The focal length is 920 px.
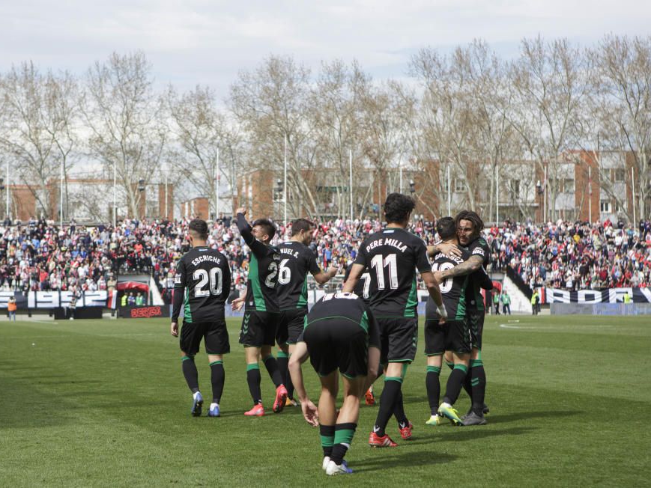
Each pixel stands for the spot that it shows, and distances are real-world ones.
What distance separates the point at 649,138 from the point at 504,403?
210 ft

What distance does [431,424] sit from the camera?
9291mm

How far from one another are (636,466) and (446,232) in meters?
3.29

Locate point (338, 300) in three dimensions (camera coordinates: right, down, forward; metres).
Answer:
(0.10, 0.43, 6.91)

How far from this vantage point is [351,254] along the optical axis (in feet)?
168

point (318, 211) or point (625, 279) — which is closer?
point (625, 279)

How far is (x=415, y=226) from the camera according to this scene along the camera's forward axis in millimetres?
55718

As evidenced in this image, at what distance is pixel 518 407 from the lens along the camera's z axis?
10.6m

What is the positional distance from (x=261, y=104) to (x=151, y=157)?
12.1 m

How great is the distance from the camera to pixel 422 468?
274 inches

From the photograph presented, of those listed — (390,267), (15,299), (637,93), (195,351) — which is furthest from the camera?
(637,93)

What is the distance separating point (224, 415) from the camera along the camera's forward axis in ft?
33.4

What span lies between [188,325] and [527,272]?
42245 mm

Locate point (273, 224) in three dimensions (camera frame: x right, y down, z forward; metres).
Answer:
(-0.62, -0.23, 10.95)

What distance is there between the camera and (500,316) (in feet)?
146

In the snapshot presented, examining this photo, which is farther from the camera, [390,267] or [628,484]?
[390,267]

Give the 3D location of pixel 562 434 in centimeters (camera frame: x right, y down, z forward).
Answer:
(220, 177, 852)

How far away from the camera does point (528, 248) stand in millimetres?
52243

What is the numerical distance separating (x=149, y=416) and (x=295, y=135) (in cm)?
6519

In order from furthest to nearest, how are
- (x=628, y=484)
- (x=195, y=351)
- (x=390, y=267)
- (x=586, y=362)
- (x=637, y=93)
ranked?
(x=637, y=93) → (x=586, y=362) → (x=195, y=351) → (x=390, y=267) → (x=628, y=484)

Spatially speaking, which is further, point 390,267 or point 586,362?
point 586,362

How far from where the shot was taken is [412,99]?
247 ft

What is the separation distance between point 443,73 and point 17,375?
193 ft
